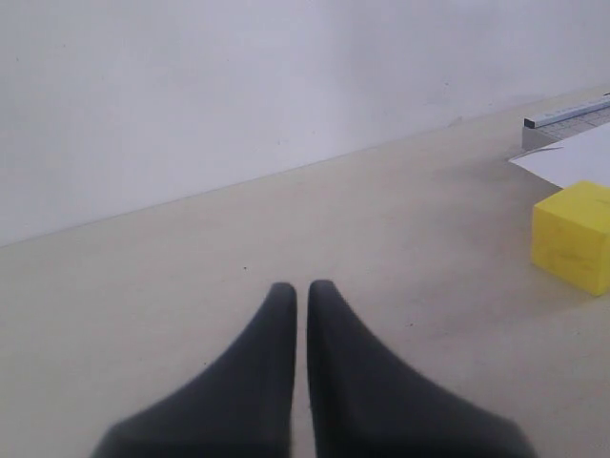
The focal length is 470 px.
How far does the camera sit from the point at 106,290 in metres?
0.50

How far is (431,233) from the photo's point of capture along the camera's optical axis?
48.2 centimetres

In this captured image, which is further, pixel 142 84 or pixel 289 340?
pixel 142 84

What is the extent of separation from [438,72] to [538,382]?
1.609ft

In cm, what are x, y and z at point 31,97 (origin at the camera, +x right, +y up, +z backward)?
(-33.0, 13.4, -57.7)

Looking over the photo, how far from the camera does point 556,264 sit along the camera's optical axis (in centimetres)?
39.1

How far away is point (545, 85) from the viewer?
29.08 inches

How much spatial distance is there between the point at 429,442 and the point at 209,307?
0.41m

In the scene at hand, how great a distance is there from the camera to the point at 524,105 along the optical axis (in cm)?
74.5

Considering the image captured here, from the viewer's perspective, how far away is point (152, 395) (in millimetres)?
359

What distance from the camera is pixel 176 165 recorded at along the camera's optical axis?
0.66 m

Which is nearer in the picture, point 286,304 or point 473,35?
point 286,304

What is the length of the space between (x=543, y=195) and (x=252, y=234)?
323 millimetres

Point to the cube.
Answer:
(574,236)

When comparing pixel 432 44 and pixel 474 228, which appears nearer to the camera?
pixel 474 228

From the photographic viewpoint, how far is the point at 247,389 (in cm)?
6.7

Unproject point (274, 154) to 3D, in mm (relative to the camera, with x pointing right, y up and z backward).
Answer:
(-41, 79, -686)

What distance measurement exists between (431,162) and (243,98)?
0.27 meters
